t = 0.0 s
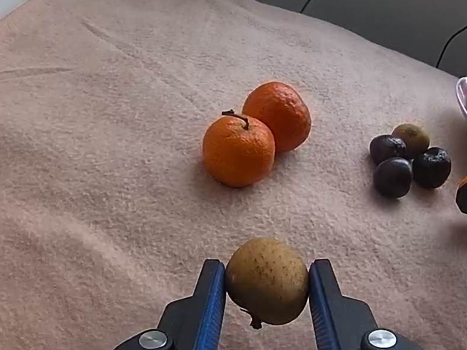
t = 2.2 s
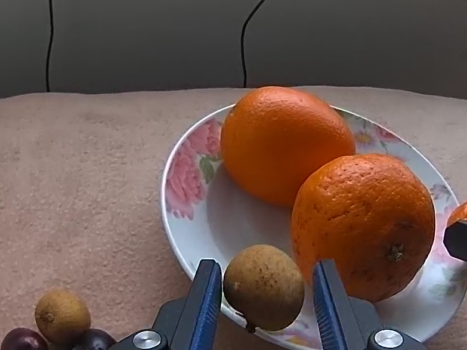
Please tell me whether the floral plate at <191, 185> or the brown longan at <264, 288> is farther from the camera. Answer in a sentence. That would be the floral plate.
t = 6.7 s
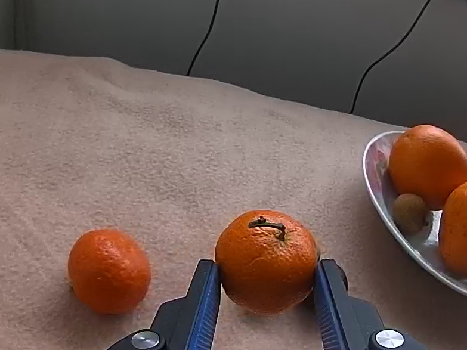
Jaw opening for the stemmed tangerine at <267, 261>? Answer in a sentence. I'd say 1.3in.
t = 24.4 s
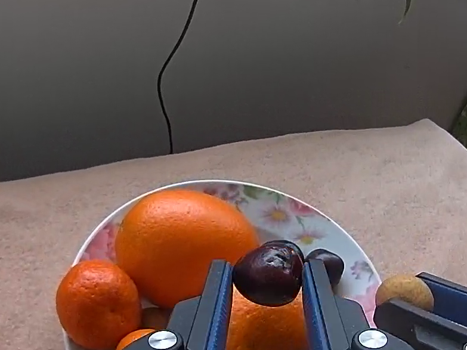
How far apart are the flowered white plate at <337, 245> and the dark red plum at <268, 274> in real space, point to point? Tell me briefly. roughly 4.9in
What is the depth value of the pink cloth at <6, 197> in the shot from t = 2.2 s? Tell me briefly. Roughly 7.1in.
